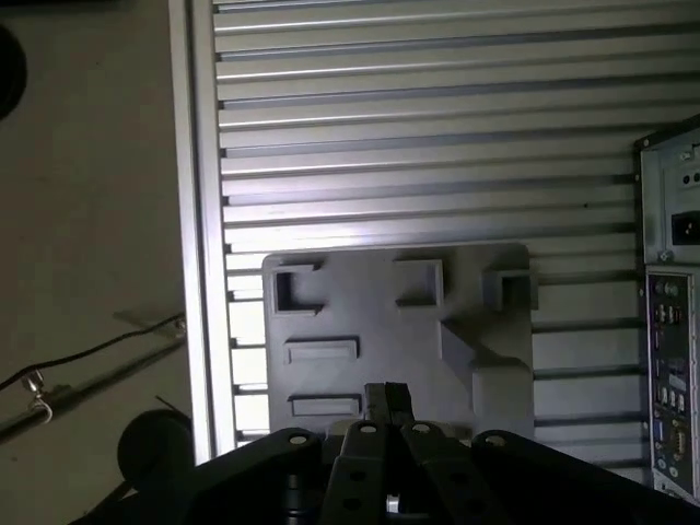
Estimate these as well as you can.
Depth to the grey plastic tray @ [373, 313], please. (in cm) 35.1cm.
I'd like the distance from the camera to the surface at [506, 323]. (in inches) 13.8in.
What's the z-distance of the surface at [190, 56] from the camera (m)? 0.359m.
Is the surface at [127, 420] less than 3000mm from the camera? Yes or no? Yes.
